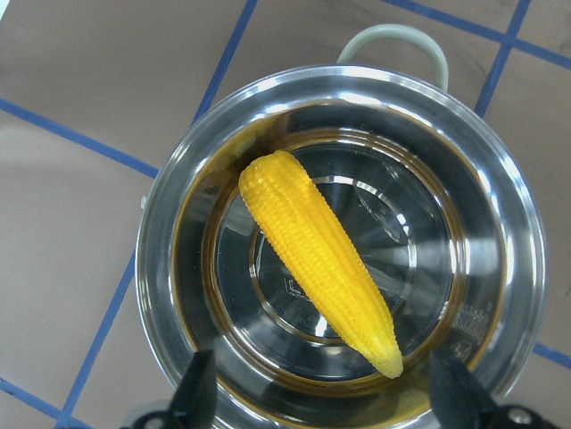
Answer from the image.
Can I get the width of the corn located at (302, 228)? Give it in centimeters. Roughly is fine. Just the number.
4
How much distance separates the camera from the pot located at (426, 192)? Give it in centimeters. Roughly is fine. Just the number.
31
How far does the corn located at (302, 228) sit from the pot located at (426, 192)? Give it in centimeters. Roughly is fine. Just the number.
10
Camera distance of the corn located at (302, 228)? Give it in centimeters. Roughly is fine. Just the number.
28
